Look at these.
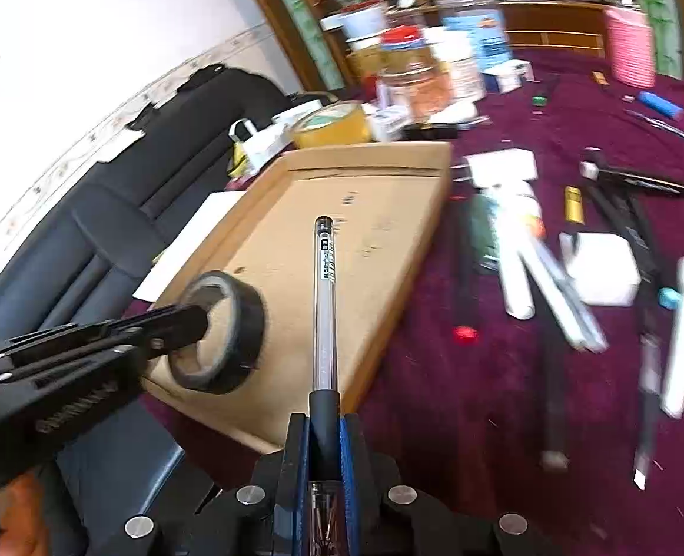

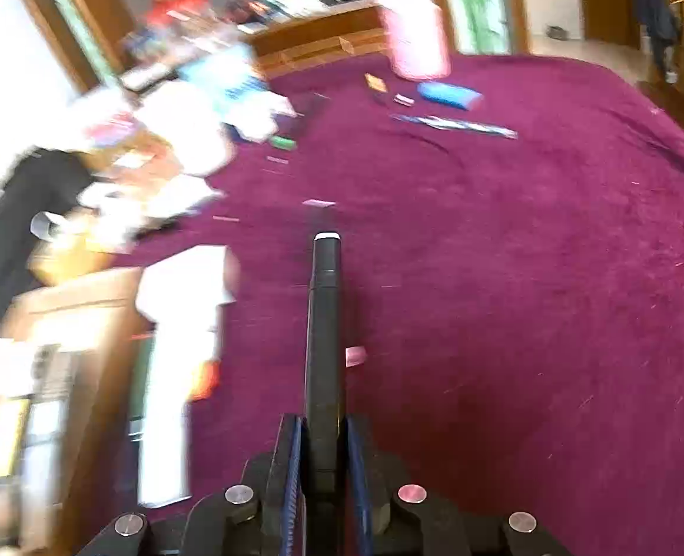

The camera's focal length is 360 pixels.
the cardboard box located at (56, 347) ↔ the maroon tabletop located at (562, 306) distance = 0.439 m
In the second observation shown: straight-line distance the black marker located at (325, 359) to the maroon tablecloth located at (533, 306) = 0.144 m
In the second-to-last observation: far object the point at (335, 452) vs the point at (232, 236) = The point at (232, 236)
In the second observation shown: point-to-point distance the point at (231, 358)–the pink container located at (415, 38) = 0.485 m
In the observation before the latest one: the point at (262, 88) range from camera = 1.441 m
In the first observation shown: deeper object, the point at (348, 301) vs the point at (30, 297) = The point at (30, 297)
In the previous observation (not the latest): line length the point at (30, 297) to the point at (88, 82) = 0.896 m
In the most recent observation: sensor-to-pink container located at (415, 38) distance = 0.431 m
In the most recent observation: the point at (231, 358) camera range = 0.234 m
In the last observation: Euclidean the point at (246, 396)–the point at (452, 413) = 0.125 m
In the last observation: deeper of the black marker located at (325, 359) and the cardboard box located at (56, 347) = The cardboard box
